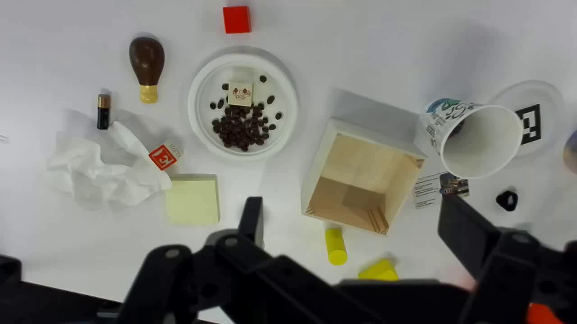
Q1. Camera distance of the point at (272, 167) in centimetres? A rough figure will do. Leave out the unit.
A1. 51

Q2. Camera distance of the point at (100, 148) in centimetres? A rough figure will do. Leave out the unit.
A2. 50

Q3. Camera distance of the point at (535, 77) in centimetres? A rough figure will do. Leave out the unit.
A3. 45

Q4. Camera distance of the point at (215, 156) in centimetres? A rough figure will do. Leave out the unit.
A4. 51

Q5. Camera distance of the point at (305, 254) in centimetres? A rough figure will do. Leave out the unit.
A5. 57

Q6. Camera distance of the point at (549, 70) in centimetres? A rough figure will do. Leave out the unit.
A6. 45

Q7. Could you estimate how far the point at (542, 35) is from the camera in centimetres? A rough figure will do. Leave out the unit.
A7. 43

